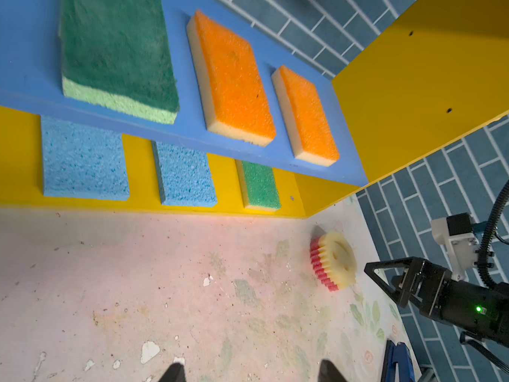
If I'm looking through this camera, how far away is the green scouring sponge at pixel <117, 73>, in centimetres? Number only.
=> 16.3
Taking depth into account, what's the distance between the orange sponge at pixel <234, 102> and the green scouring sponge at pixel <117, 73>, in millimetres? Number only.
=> 98
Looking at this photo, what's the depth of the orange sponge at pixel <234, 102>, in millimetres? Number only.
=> 228
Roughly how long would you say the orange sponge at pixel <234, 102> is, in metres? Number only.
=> 0.117
